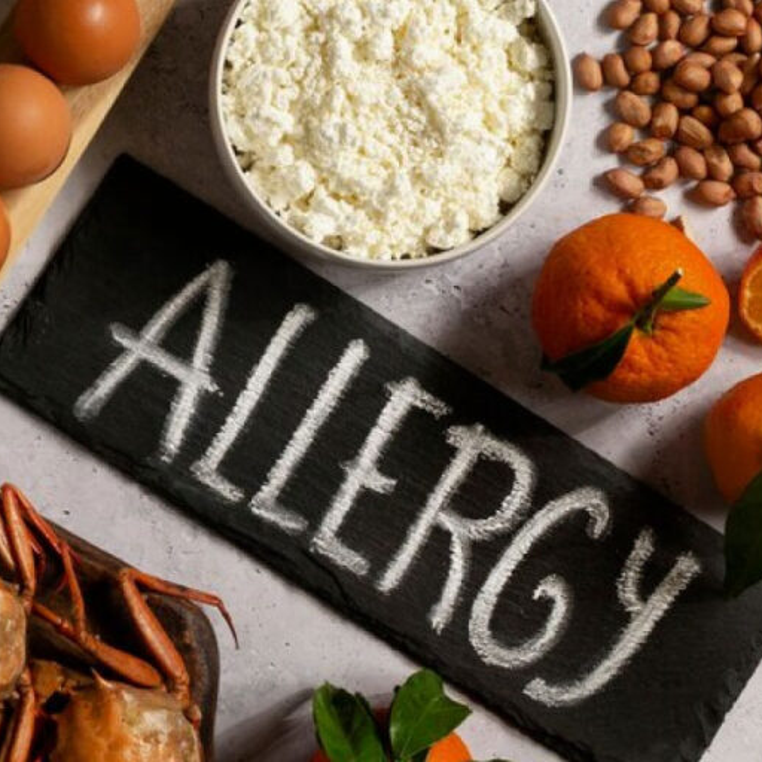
Taking depth into account, the brown egg at 9,125 and the tangerine with leaves at 630,310 are 0.226 meters apart.
The distance between the lens and the tangerine with leaves at 630,310 is 0.785 meters.
The brown egg at 9,125 sits 0.760 meters from the camera.
The width of the tangerine with leaves at 630,310 is 0.069 meters.
